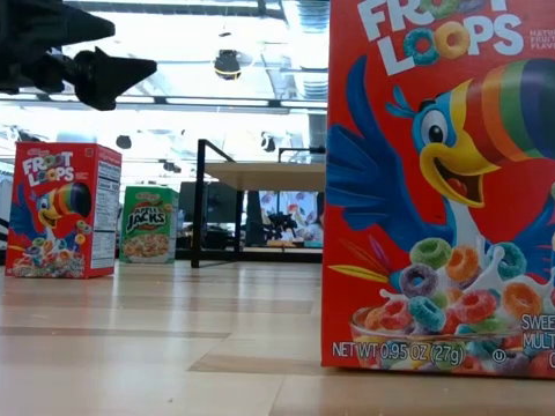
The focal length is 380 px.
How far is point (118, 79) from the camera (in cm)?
41.2
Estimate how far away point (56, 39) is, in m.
0.316
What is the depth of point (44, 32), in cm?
31.8
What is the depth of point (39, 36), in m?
0.312
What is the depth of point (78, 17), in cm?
32.2
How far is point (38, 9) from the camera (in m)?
0.314
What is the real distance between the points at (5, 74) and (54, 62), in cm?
4.9
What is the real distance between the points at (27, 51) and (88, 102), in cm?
11.6
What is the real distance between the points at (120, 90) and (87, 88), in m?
0.035
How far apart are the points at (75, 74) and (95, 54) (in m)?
0.030
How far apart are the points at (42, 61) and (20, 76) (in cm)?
2.4
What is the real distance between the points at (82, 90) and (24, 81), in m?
0.059
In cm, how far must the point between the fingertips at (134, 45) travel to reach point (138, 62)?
4.2
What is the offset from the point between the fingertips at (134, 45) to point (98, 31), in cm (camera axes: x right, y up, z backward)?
-0.8, -0.7, 4.5
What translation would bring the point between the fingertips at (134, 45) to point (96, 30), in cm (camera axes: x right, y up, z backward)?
-1.0, -0.7, 4.5
